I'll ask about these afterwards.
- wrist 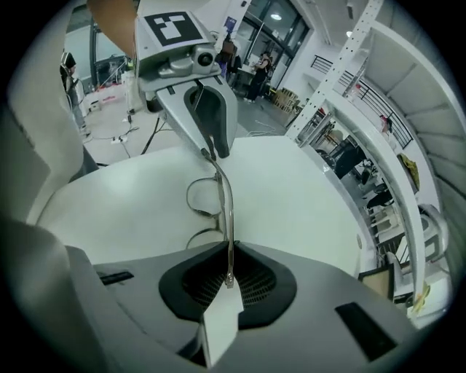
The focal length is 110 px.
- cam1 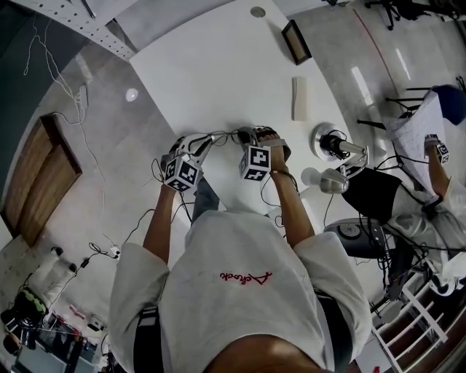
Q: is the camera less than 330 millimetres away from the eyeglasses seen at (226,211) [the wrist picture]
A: yes
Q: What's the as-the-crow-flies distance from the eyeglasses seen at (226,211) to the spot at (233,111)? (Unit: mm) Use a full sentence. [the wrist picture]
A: The spot at (233,111) lies at a distance from the eyeglasses seen at (226,211) of about 138 millimetres.
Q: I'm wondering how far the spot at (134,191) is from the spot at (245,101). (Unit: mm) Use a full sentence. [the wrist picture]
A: The spot at (134,191) lies at a distance from the spot at (245,101) of about 3256 millimetres.
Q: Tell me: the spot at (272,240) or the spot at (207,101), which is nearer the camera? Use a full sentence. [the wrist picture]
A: Between the spot at (272,240) and the spot at (207,101), the one that comes first in depth is the spot at (207,101).
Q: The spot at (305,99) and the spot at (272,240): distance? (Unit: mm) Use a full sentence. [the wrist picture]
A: From the spot at (305,99) to the spot at (272,240) it is 5670 millimetres.
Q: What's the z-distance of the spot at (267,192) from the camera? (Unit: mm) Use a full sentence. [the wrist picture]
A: The spot at (267,192) lies at roughly 200 millimetres from the camera.
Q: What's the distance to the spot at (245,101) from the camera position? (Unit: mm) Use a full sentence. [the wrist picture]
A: The spot at (245,101) sits 2475 millimetres from the camera.
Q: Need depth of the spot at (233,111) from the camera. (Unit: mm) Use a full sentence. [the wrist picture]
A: Seen from the camera, the spot at (233,111) lies at a depth of 130 millimetres.
